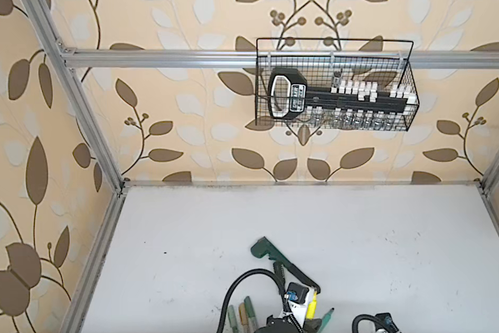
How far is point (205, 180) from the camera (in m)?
1.258
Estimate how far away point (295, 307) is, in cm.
67.1
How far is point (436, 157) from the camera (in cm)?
118.9
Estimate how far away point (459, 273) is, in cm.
104.4
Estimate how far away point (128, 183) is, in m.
1.271
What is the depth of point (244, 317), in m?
0.937
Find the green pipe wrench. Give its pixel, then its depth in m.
(263, 248), 1.055 m
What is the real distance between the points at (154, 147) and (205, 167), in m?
0.162
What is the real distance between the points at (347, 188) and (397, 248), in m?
0.251
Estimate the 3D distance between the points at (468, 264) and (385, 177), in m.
0.369
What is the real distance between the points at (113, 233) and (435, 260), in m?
0.908
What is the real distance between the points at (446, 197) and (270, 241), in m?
0.571
